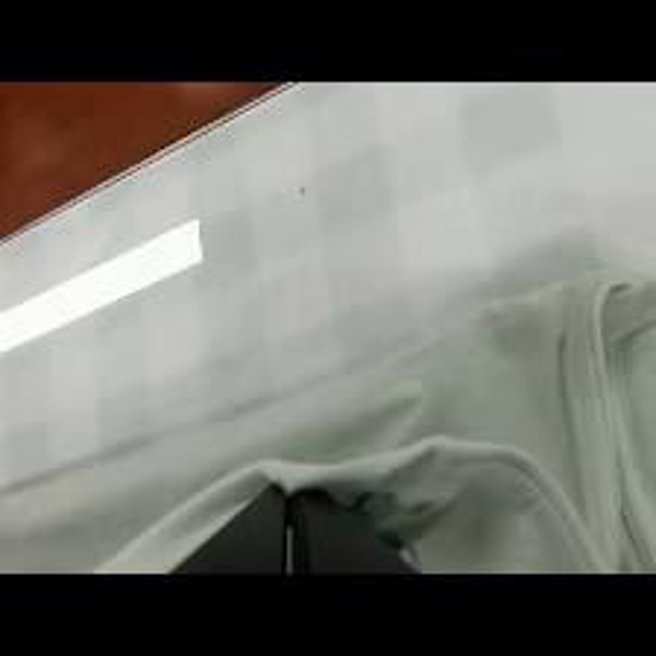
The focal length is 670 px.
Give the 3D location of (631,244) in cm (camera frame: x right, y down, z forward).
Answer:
(13.3, -4.6, 25.8)

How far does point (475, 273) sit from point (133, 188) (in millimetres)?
215

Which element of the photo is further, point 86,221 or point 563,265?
point 86,221

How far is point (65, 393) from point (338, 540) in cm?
28.8

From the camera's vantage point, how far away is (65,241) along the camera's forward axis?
16.52 inches

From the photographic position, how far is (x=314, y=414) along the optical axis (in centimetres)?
31.2

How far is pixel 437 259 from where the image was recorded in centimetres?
29.8

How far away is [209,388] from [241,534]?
20.2cm

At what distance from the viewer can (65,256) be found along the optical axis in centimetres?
41.8

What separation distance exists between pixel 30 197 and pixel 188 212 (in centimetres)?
13.2

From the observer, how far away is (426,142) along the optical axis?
0.31 m

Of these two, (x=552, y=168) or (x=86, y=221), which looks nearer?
(x=552, y=168)

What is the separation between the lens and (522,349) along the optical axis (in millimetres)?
261

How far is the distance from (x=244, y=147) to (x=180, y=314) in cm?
9.7

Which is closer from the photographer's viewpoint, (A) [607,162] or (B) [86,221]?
(A) [607,162]

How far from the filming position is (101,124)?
394mm

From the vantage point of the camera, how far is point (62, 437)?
0.39m

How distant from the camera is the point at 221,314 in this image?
35.2 cm

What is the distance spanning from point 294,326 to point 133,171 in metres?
0.16

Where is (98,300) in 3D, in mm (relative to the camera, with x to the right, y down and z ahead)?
(-111, -38, 400)

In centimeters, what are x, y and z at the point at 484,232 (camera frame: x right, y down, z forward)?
(8.6, -5.7, 29.0)
